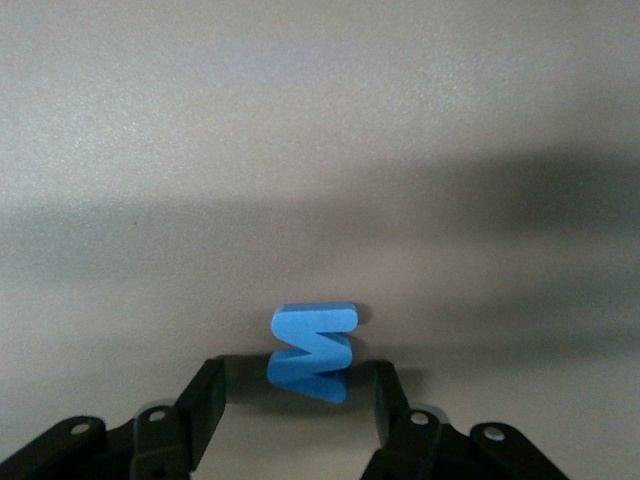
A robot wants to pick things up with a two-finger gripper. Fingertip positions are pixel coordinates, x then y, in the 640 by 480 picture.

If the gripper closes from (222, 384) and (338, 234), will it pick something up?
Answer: No

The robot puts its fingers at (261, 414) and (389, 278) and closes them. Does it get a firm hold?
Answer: Yes

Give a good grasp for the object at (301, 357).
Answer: [[313, 429], [330, 257]]

